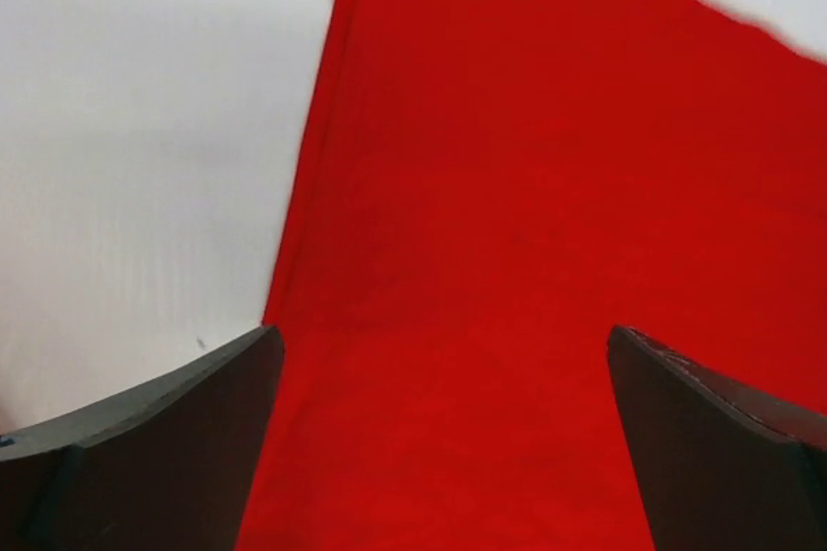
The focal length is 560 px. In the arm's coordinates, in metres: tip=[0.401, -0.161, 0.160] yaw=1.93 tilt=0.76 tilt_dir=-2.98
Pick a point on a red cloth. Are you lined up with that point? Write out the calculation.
Red cloth: pixel (553, 153)
Where the gripper would land, going straight down: (381, 272)
Error right in the image ≈ 0.091 m
Error up in the image ≈ 0.062 m
Image right, in the arm's axes = (cos(yaw), sin(yaw)) = (cos(1.93), sin(1.93)) = (-0.352, 0.936)
Image up, in the arm's axes = (-sin(yaw), cos(yaw)) = (-0.936, -0.352)
Move = error right × image right + error up × image up = 0.091 × (-0.352, 0.936) + 0.062 × (-0.936, -0.352) = (-0.090, 0.063) m
Goal = tip + move = (0.401, -0.161) + (-0.090, 0.063) = (0.311, -0.098) m
Distance to move = √((-0.090)² + 0.063²) = 0.110 m
Lined up (within 0.02 m)? 0.110 ≥ 0.02, so no
